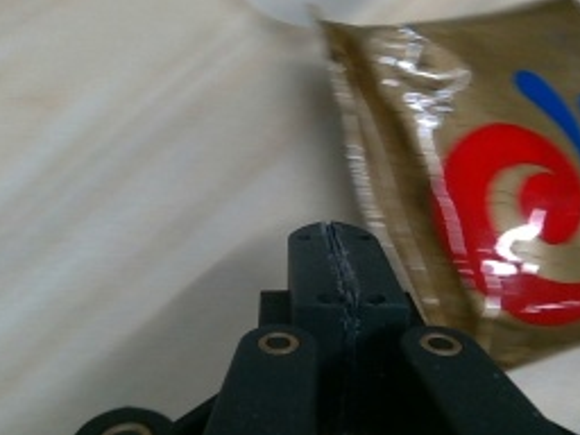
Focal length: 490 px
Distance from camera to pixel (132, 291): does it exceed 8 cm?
Yes
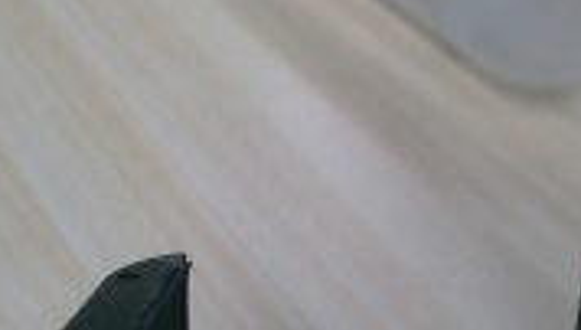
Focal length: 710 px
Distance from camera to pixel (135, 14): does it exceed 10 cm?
Yes
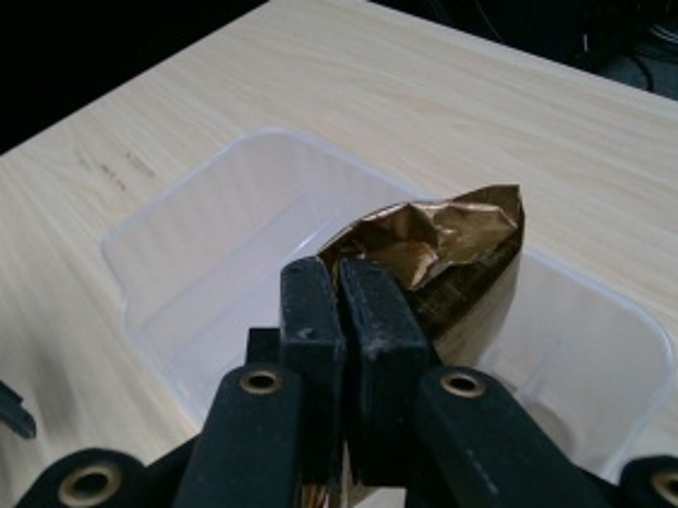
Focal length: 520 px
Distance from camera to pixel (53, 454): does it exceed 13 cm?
Yes
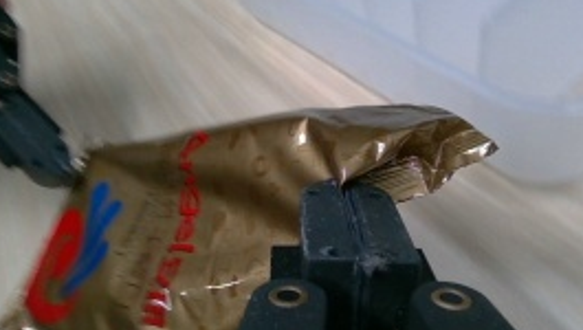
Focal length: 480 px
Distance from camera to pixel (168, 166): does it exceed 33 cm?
No
